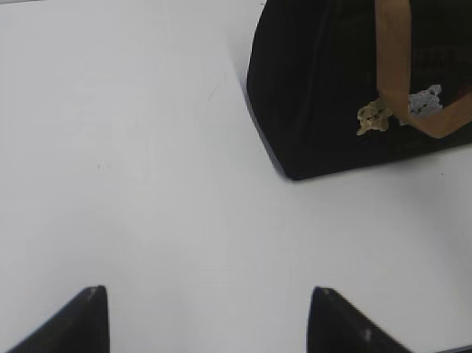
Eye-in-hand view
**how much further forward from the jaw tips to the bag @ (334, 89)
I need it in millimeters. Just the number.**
248

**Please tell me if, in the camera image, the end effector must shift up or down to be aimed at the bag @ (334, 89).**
up

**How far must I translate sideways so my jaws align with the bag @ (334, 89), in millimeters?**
98 to the right

